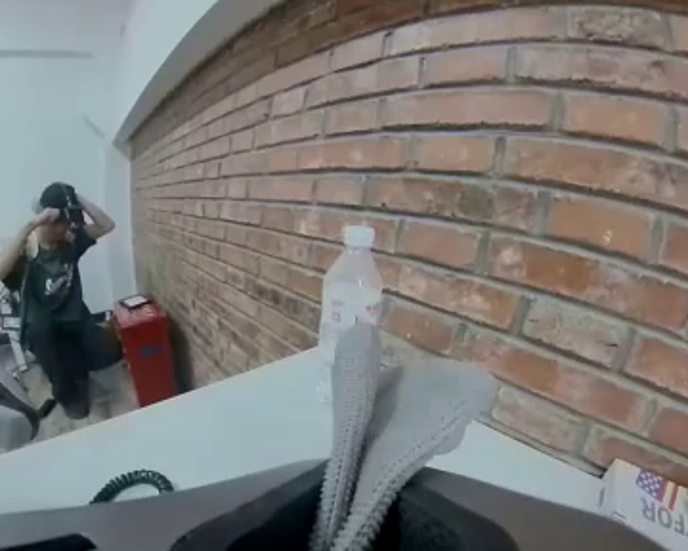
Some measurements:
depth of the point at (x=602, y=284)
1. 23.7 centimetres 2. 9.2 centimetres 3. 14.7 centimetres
1
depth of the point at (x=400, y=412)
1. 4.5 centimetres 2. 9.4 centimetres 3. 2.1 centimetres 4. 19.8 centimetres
2
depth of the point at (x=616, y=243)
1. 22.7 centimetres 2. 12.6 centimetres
1
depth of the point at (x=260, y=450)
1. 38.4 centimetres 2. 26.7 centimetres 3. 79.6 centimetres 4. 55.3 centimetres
2
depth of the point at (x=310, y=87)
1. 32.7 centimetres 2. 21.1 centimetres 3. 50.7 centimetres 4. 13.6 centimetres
3
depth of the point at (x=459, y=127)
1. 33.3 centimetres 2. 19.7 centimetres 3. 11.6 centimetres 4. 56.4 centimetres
1
